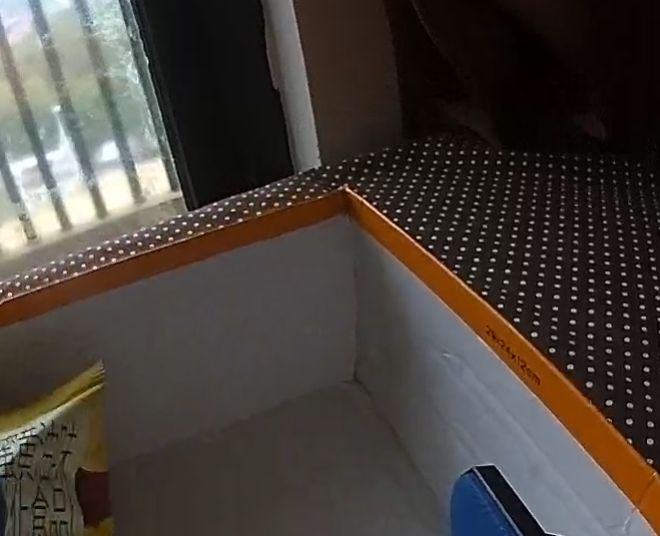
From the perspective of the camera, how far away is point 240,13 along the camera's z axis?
551mm

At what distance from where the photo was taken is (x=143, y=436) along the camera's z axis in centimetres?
27.2

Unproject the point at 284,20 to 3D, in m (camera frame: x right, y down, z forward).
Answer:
(-0.034, -0.222, 0.522)

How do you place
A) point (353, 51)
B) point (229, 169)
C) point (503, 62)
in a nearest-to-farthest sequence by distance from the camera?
point (503, 62) < point (353, 51) < point (229, 169)

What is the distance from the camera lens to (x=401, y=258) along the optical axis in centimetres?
23.2

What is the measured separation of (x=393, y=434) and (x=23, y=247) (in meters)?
0.54

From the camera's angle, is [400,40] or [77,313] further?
[400,40]

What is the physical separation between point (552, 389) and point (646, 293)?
244mm

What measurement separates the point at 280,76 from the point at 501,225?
26.4 cm

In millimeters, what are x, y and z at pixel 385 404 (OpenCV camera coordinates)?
(26, 62, 281)

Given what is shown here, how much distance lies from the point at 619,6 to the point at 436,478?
1.224 feet

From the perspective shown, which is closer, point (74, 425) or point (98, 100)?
point (74, 425)

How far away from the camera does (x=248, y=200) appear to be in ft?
1.70

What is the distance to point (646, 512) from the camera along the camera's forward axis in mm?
131

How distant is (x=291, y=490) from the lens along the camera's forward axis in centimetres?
25.9

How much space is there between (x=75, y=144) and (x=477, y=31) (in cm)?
43.2

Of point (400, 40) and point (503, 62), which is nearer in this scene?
point (503, 62)

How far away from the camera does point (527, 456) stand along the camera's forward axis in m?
0.18

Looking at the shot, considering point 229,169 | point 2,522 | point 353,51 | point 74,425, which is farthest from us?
point 229,169

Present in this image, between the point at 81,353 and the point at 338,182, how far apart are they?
335mm

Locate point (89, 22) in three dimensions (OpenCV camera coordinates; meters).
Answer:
(-0.238, -0.257, 0.566)

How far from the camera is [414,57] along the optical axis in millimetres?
546

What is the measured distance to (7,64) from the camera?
549mm
